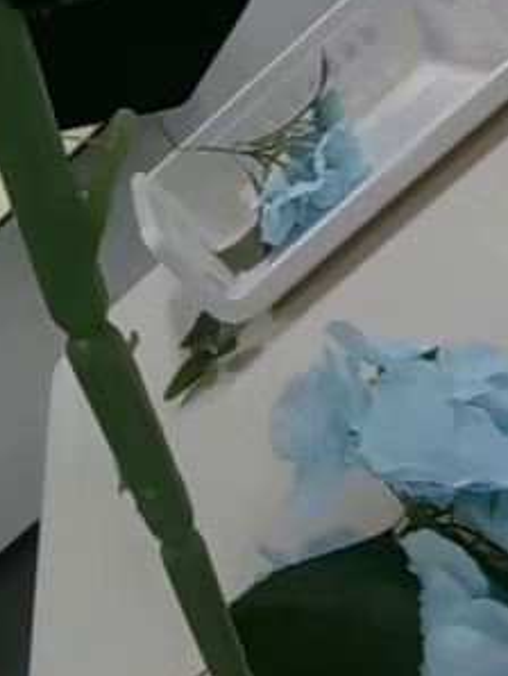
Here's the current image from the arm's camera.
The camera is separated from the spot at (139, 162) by 241.0 centimetres.
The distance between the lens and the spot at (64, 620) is 62.6 centimetres.
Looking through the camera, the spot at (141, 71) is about 14.2 centimetres away.
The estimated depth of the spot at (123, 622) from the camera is 56.9 centimetres.
